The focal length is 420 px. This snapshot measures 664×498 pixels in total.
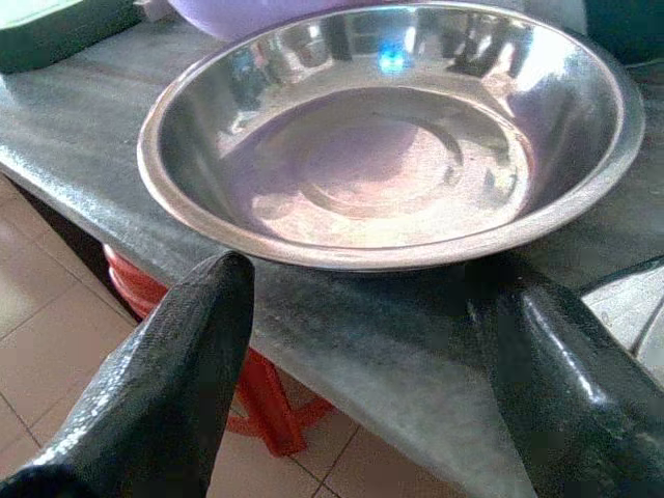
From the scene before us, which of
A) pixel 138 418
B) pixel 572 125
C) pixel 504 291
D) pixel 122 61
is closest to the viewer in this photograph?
pixel 138 418

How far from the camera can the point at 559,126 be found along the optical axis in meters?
0.126

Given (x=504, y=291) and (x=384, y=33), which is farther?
(x=384, y=33)

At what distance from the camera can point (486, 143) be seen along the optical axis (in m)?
0.143

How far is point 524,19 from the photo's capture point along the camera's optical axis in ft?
0.466

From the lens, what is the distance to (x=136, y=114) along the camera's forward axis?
200mm

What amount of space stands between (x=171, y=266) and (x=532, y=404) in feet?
0.364

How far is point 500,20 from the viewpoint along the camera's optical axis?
149 mm

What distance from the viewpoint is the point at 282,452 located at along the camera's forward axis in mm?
736

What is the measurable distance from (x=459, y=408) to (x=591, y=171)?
0.196 ft

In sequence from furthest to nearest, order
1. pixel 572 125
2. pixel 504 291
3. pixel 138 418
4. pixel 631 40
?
pixel 631 40 > pixel 572 125 > pixel 504 291 > pixel 138 418

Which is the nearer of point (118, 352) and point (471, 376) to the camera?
point (118, 352)

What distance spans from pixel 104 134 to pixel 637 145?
20.0 cm

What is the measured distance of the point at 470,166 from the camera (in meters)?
0.139

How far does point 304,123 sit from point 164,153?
0.203 ft

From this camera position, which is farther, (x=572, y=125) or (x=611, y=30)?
(x=611, y=30)

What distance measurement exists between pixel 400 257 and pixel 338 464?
77.8cm

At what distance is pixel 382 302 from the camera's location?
10.9cm

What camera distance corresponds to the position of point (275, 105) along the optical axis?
0.169 metres

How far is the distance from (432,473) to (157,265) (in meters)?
0.099

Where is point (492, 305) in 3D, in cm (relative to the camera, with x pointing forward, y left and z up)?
(9.0, -3.6, -1.5)

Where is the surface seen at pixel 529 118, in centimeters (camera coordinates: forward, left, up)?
(13.8, -6.8, 4.0)

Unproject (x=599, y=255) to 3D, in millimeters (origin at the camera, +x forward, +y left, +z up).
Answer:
(103, -69, -5)
